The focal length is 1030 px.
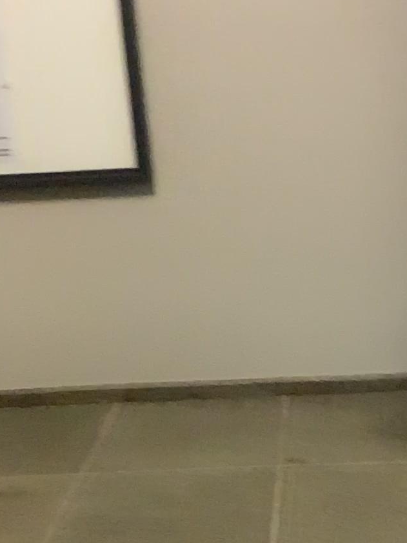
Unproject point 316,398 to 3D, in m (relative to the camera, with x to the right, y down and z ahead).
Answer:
(0.44, 0.49, 3.95)

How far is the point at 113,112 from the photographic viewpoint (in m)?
3.89

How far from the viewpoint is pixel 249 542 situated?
2.85 meters

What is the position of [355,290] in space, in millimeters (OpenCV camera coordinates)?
(588, 75, 3967)

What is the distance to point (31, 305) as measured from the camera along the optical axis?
4.10m

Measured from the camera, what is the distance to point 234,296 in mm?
4012

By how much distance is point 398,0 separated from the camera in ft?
12.2

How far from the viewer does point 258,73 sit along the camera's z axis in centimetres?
382

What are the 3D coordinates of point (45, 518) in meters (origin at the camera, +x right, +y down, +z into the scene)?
(-0.48, 0.75, 3.13)

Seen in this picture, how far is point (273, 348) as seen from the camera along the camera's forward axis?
405 cm

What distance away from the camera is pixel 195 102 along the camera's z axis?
387 cm

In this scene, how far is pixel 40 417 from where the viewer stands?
3.98 m
